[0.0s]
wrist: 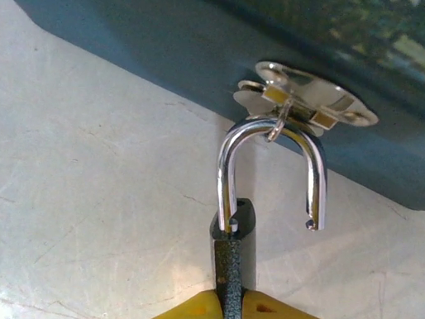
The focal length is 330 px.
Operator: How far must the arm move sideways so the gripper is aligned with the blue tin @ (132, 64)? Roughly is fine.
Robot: Left: 3 centimetres
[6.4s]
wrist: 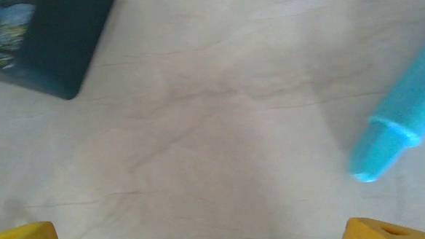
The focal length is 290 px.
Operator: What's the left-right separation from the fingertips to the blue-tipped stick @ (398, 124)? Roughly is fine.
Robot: Right: 12 centimetres
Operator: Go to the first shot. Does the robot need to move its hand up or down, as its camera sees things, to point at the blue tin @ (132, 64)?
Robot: Up
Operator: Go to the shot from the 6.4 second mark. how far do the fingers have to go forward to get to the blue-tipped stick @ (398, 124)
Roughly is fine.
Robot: 9 centimetres
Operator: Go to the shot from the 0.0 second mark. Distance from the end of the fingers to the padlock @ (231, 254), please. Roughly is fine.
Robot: 2 centimetres
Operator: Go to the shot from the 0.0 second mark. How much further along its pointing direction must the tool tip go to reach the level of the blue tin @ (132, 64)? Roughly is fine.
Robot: 4 centimetres
